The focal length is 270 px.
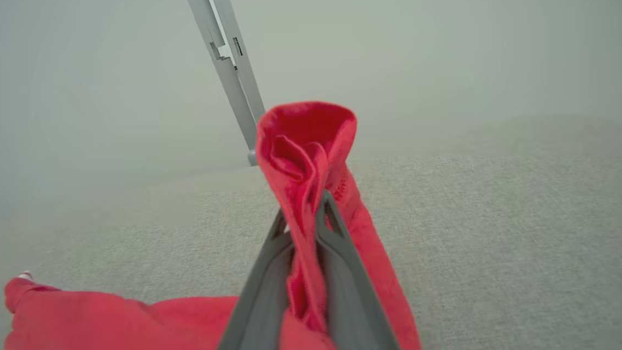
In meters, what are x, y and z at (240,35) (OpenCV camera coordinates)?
(-0.142, -0.285, 0.543)

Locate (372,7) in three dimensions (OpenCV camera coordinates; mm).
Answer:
(119, -319, 518)

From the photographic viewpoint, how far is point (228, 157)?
28.45 inches

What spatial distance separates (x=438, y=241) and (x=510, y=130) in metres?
0.219

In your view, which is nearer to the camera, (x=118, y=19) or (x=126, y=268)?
(x=126, y=268)

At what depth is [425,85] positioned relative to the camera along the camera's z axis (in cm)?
60.3

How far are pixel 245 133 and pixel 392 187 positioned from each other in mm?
484

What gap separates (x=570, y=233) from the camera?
0.206 metres

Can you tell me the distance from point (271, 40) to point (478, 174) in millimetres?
460

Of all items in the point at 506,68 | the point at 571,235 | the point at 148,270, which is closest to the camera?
the point at 571,235

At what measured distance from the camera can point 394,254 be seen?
0.217 metres

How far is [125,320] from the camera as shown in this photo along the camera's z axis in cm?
17.9

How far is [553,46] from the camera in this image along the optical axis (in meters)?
0.560

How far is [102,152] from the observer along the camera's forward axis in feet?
2.313

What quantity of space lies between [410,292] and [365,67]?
0.502 m

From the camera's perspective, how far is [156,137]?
2.242ft
